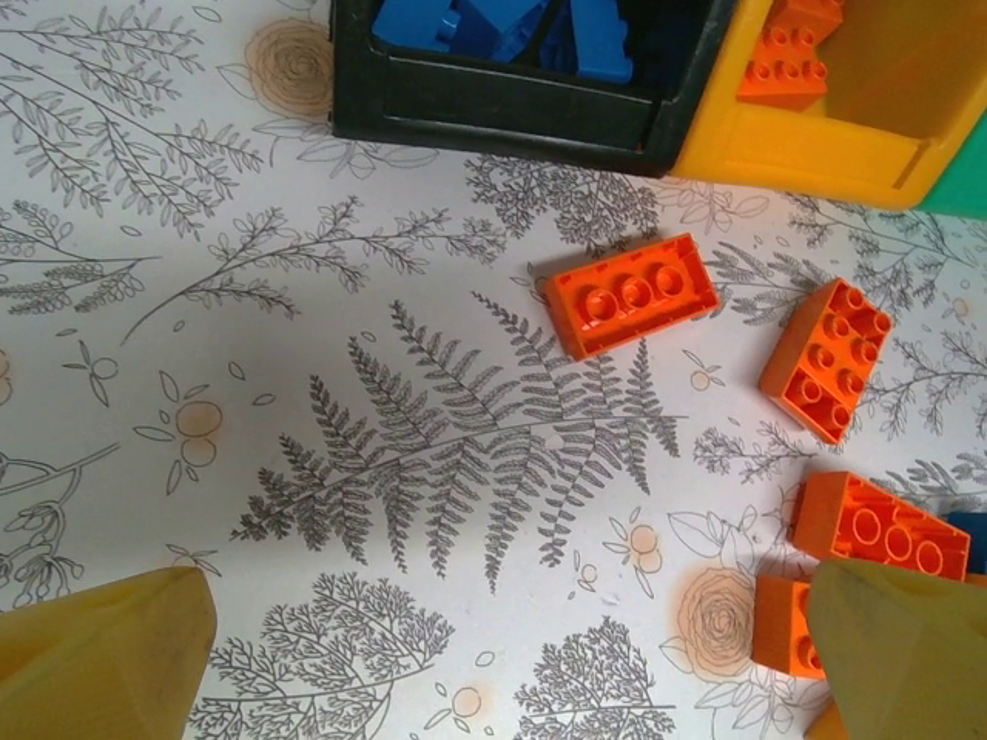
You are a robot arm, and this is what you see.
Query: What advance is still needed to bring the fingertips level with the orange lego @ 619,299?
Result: 0.143 m along the approach axis.
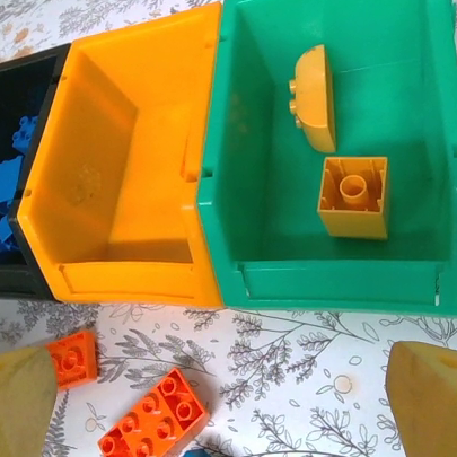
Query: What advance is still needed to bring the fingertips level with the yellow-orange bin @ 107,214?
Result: 0.223 m along the approach axis.
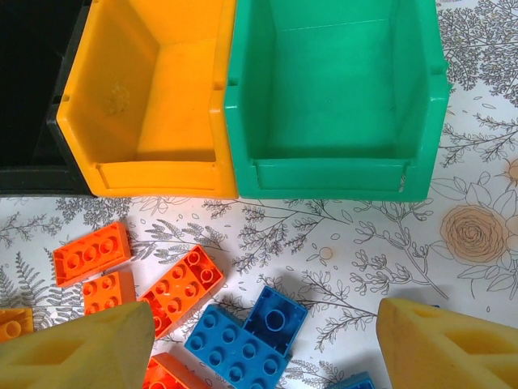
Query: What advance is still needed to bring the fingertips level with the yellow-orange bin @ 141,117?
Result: 0.224 m along the approach axis.
